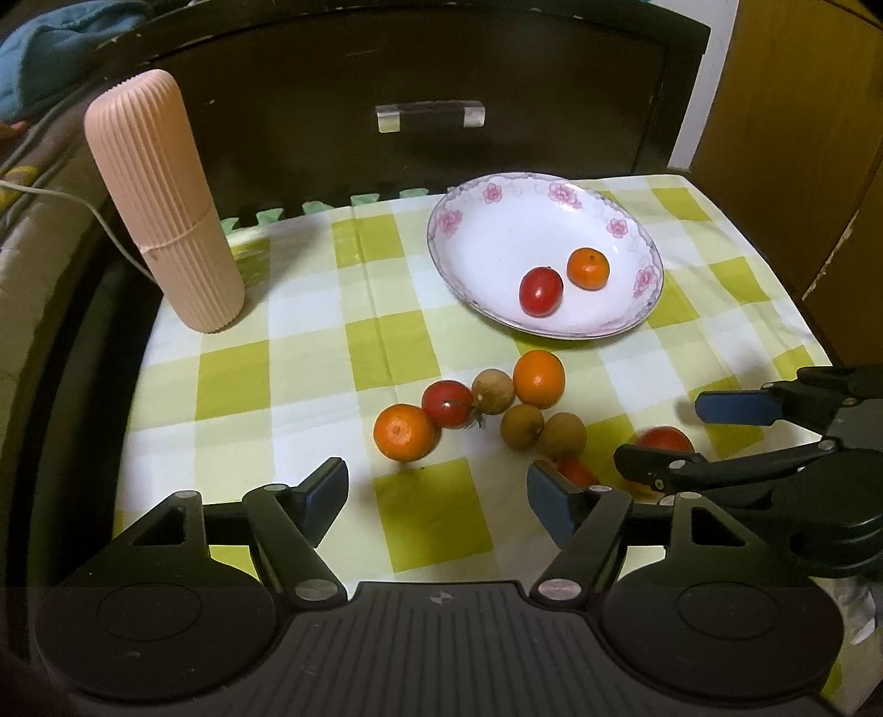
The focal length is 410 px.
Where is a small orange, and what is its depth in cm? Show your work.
Location: (538, 376)
Edges: (530, 404), (548, 352)
Size in pixels = √((548 − 530)² + (404 − 352)²) = 55 px
Actual size ≈ 3.3 cm
Depth = focal length × actual size ÷ size in pixels = 410 × 3.3 ÷ 55 = 24.6 cm
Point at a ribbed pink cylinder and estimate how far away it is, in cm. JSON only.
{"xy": [139, 135], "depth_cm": 13.4}
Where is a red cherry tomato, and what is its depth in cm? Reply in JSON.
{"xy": [541, 289], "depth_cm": 26.2}
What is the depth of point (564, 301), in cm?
28.8
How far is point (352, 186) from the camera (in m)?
0.34
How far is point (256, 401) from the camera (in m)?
0.24
